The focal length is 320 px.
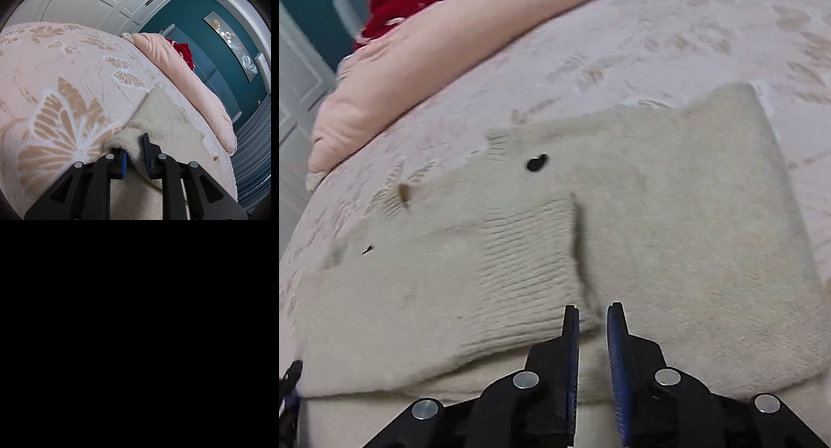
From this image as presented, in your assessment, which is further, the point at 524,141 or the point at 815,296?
the point at 524,141

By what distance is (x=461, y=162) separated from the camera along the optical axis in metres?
0.361

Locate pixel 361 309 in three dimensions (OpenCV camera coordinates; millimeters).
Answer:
(-164, 69, 233)

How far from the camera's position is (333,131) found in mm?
729

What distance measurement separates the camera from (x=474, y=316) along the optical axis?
169 mm

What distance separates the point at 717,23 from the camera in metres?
0.321

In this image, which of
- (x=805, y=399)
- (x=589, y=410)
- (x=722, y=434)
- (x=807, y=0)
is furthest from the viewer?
(x=807, y=0)

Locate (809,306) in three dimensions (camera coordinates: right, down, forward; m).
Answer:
(0.093, 0.030, 0.091)

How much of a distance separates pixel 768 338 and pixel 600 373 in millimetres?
75

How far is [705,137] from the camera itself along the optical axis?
6.92 inches

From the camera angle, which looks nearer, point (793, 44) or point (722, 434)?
point (722, 434)

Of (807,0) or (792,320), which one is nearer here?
(792,320)

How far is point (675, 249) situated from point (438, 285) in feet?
0.480

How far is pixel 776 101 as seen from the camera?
20.1 centimetres

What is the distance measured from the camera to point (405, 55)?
631 millimetres

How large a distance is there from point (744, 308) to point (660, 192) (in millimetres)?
86

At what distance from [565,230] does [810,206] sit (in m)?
0.142

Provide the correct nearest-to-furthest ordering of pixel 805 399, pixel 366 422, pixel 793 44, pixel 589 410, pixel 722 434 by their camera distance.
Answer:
pixel 722 434 → pixel 805 399 → pixel 589 410 → pixel 366 422 → pixel 793 44

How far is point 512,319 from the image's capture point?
155 mm

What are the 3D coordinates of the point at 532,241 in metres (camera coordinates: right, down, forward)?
(-0.013, 0.010, 0.183)

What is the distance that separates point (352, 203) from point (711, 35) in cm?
61.5

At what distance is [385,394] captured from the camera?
7.59 inches

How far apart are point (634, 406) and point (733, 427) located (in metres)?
0.026
